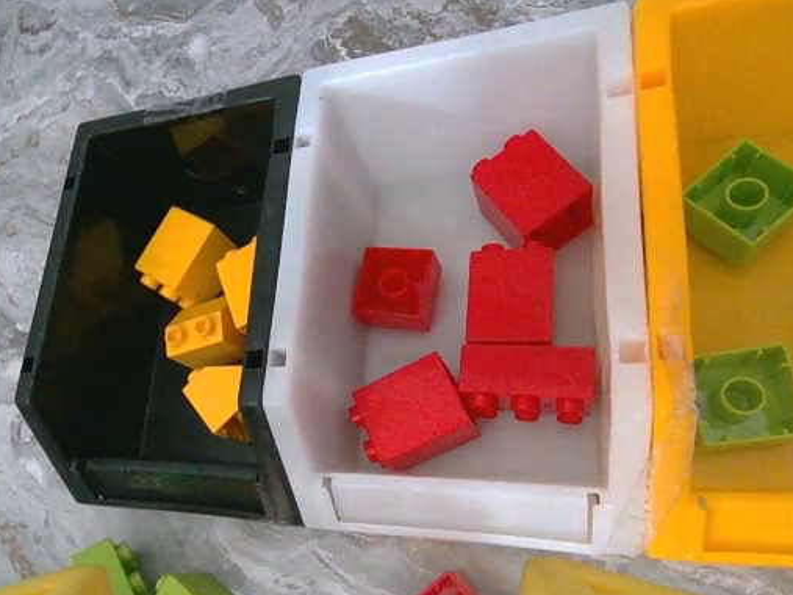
If the black bin seen at (104, 403) slid sideways at a constant speed, which way, right or left, would get it out of the photo sooner? Answer: Left
From the point of view of a person staring straight into this camera, is the black bin seen at (104, 403) toward their right or left? Answer: Right
Someone who gets it right says the square-set red brick seen at (534, 196) is on which side of the gripper in the camera view, right or left? Answer: Right
Pushing the square-set red brick seen at (534, 196) from its left side in the image, would it travel toward the middle or the edge of the photo? Answer: The edge
